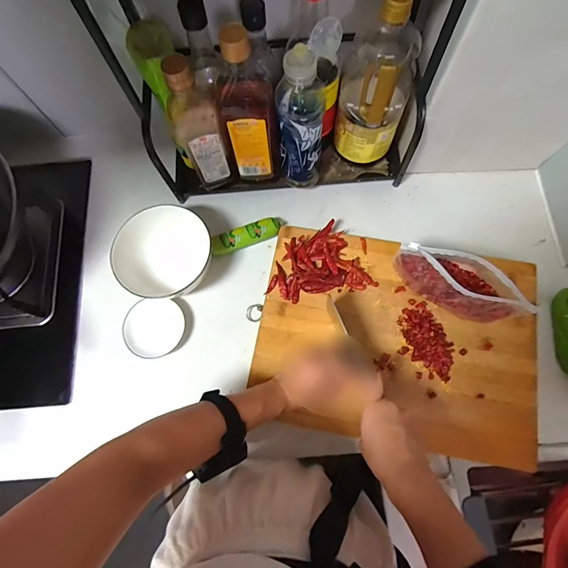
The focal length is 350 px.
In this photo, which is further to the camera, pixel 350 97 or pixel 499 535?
pixel 499 535

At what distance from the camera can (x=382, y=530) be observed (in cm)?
39.3

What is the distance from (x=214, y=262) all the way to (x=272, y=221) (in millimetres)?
120

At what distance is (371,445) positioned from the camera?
39.4 cm

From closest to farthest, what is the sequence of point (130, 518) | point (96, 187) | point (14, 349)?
1. point (130, 518)
2. point (14, 349)
3. point (96, 187)

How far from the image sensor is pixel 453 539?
31.3cm

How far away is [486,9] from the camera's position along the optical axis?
0.341 m

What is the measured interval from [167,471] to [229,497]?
87 millimetres

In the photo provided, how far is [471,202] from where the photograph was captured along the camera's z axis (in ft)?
2.052

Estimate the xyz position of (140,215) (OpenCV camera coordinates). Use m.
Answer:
(-0.226, -0.109, 0.556)

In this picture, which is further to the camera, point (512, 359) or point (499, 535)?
point (499, 535)

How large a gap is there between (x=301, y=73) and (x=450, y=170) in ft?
1.116

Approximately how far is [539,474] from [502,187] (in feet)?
1.555

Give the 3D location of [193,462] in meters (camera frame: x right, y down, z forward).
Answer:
(-0.095, 0.188, 0.371)

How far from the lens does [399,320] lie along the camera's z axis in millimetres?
543

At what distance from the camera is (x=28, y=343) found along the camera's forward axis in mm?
584

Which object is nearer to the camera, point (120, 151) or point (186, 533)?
point (186, 533)

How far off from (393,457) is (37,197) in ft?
2.441

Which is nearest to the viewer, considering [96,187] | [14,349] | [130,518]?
[130,518]

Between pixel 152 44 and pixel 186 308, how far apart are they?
369mm

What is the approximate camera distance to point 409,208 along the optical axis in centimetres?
64.3

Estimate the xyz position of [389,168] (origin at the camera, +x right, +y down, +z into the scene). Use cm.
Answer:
(18.6, -20.4, 62.0)

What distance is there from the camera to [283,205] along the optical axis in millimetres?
642
